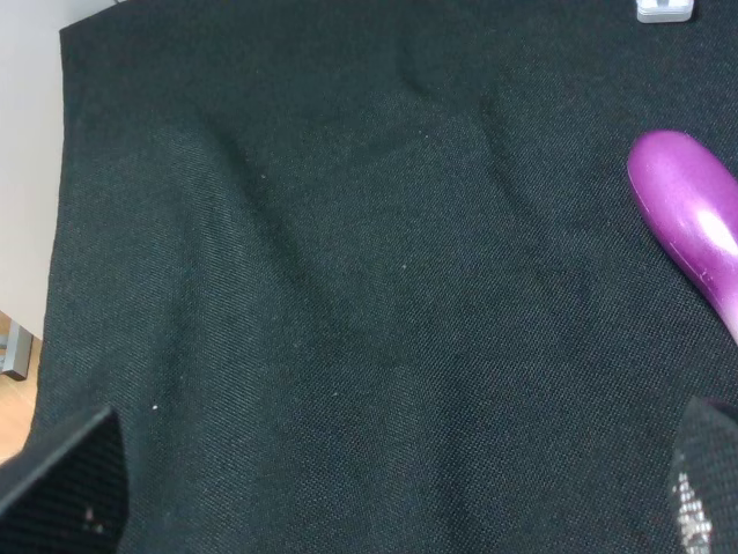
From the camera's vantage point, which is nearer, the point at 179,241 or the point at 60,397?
the point at 60,397

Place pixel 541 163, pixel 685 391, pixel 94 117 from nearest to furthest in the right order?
1. pixel 685 391
2. pixel 541 163
3. pixel 94 117

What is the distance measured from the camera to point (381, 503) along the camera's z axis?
1.164 feet

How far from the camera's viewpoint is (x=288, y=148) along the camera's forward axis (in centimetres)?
49.5

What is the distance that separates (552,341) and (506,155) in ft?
0.446

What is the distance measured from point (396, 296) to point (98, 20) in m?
0.395

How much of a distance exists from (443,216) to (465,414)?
13.1 centimetres

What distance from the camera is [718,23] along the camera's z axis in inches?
19.06

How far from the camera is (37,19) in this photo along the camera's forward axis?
0.629m

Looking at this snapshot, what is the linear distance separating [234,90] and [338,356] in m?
0.246

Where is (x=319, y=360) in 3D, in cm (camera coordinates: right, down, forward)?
(-2.8, 4.8, 40.3)

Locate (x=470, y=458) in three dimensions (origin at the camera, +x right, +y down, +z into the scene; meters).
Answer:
(0.051, 0.092, 0.360)

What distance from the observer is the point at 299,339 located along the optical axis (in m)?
0.411

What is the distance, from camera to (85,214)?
1.625 ft

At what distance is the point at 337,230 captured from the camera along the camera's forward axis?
0.451 metres

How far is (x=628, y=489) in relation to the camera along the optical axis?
33.9 cm

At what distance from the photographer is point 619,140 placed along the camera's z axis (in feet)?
1.471

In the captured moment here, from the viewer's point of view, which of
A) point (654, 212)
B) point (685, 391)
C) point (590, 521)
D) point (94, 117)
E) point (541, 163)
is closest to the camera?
point (590, 521)

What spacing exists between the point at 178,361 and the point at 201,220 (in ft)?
0.337

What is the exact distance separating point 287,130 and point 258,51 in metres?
0.092

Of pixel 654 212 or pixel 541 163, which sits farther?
pixel 541 163

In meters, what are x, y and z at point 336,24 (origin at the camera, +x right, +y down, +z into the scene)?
(-0.026, -0.198, 0.555)

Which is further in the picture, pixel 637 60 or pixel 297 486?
pixel 637 60
